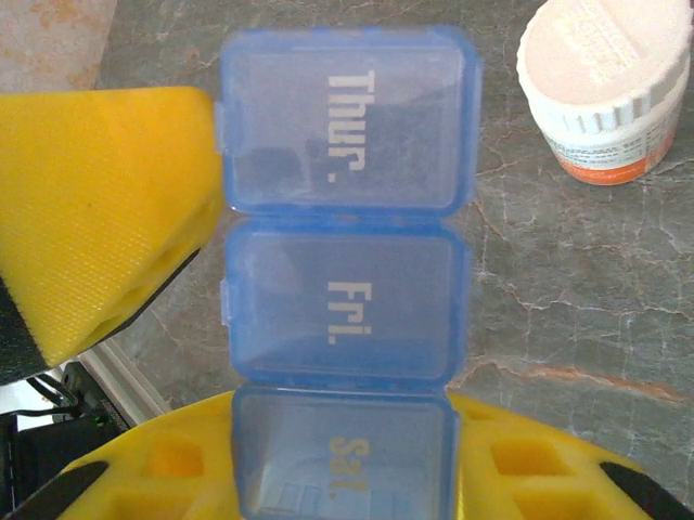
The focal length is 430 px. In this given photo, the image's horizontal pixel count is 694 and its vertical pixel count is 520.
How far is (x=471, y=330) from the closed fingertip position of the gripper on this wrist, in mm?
129

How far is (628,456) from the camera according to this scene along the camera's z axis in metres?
0.169

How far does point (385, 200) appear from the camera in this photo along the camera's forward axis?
6.6 centimetres

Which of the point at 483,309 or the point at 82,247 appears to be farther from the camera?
the point at 483,309

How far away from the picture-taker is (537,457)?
70mm

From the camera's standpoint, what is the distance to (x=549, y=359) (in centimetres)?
18.8

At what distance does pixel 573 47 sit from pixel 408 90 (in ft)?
0.271

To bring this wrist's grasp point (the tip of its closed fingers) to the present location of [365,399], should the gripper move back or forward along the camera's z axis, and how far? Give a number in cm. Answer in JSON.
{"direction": "back", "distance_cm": 2.3}

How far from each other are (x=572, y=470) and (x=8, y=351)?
91mm

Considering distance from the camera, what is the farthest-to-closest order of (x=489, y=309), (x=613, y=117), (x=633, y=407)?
(x=489, y=309) → (x=633, y=407) → (x=613, y=117)

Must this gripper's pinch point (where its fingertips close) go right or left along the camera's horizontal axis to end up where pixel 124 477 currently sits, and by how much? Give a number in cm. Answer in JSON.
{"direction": "left", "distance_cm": 3.3}

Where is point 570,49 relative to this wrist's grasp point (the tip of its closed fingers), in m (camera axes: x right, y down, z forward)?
(0.061, -0.093, 0.023)

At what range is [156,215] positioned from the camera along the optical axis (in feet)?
0.237

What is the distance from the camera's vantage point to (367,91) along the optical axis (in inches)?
2.50

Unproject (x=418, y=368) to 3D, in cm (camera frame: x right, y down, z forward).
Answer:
(1.1, 1.9, 7.0)

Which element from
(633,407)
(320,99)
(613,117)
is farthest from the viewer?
(633,407)

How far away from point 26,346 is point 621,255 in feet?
0.651

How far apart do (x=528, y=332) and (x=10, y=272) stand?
0.619 feet

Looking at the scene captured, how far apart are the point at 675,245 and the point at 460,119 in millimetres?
153

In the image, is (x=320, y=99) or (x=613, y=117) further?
(x=613, y=117)

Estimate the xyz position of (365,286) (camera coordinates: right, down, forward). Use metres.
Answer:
(0.002, 0.005, 0.068)

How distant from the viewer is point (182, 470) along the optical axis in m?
0.070

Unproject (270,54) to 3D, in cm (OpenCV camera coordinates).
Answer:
(-1.2, -3.1, 6.4)

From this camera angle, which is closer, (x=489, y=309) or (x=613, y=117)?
(x=613, y=117)

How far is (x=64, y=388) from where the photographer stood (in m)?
0.416

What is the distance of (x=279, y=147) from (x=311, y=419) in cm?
4.5

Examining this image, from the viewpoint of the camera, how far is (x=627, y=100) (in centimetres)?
10.9
